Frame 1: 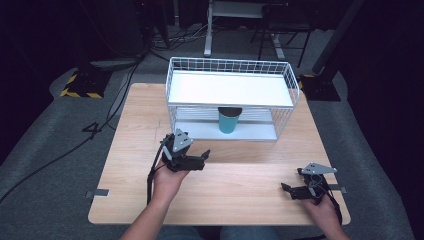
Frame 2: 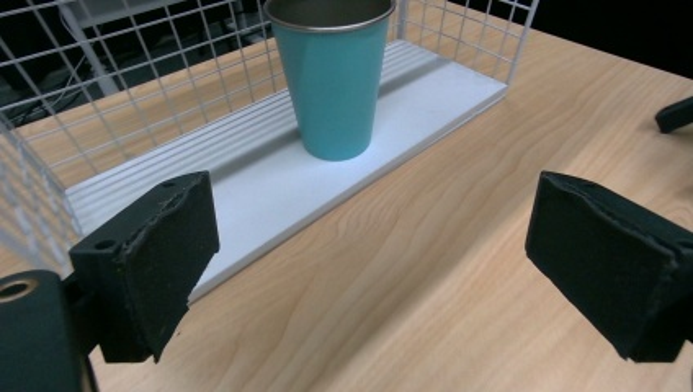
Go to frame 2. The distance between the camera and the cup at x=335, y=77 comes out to twenty-three centimetres.
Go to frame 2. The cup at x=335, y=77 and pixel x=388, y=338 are seventeen centimetres apart.
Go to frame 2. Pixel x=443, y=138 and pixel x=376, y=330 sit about twenty centimetres from each other.
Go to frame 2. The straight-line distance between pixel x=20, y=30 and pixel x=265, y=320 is two hundred fifteen centimetres.
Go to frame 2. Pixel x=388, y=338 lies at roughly twenty-one centimetres from the camera.
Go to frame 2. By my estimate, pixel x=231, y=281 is twenty-four centimetres from the camera.
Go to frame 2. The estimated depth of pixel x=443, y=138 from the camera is thirty-three centimetres.
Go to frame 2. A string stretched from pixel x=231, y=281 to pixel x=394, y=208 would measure thirteen centimetres.
